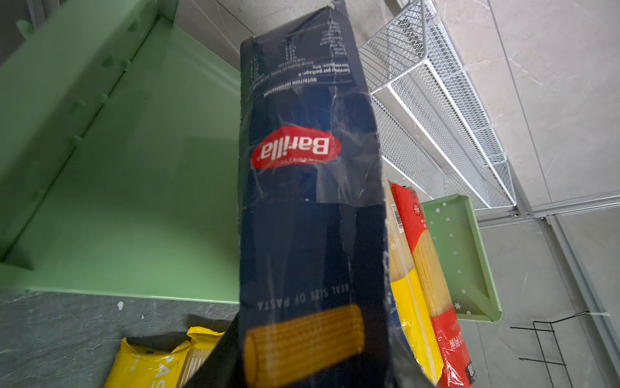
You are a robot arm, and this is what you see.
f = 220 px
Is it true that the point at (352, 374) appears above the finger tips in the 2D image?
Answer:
no
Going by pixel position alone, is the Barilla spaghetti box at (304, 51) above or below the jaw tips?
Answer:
above
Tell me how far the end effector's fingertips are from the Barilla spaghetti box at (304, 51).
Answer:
102 mm
